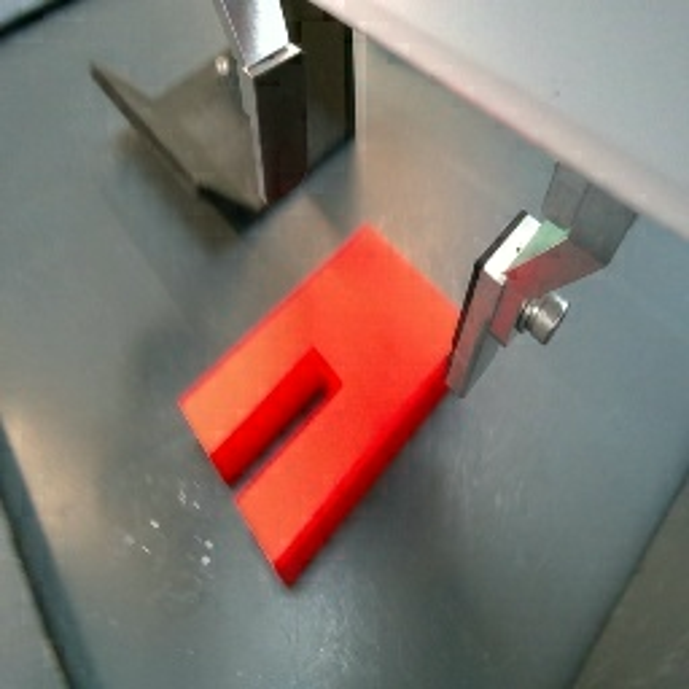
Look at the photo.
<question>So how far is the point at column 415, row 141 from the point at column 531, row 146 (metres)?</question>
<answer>approx. 0.067 metres</answer>
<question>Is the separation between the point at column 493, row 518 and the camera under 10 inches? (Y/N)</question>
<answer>Y</answer>
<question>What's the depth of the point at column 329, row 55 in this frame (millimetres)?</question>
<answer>approx. 233 millimetres</answer>
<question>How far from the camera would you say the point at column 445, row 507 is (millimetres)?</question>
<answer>approx. 161 millimetres</answer>
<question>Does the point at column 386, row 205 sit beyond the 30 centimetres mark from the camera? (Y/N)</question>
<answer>N</answer>
